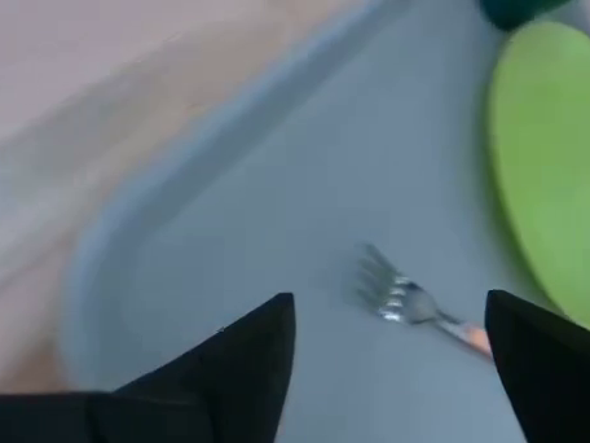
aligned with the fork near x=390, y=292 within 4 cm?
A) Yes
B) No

B)

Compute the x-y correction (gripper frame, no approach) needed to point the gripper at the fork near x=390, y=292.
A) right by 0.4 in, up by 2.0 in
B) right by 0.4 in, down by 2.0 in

B)

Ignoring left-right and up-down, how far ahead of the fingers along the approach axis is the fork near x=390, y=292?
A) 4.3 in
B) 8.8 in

A)

